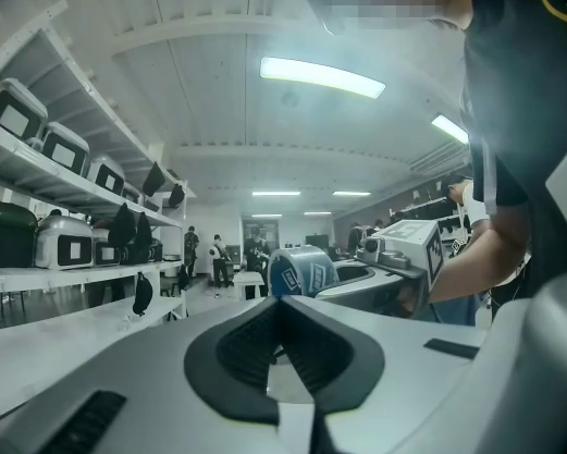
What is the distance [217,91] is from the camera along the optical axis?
4.709 feet

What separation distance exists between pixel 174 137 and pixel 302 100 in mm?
1980

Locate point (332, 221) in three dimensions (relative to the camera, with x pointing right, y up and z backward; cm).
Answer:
(161.0, 17.3, -530.0)

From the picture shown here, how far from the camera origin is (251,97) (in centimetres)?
159.4

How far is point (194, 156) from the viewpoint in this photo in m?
2.437

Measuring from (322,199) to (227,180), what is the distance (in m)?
2.861

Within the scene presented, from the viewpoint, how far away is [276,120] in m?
2.031

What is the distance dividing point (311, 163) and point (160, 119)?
2.793 m

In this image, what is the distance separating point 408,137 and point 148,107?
4036 mm

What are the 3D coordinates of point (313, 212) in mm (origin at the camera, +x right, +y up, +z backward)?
(937, 431, -4987)

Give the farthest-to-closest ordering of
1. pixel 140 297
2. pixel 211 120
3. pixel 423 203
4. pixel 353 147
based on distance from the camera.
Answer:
pixel 423 203, pixel 353 147, pixel 211 120, pixel 140 297

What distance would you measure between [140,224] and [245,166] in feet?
8.583

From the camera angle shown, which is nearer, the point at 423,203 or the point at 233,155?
the point at 233,155

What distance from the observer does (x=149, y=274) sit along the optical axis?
162.4cm

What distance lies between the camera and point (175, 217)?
2.456 metres

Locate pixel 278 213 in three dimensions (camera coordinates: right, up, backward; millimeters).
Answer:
(-161, 392, -4888)

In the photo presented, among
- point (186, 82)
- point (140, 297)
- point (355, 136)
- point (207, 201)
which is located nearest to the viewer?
point (140, 297)

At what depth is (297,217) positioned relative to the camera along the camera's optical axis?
5053mm

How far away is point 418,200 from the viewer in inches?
135.80

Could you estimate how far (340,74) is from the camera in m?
1.043

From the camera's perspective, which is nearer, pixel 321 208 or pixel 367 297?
pixel 367 297

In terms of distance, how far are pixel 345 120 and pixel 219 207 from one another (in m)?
4.021

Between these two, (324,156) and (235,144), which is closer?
(235,144)
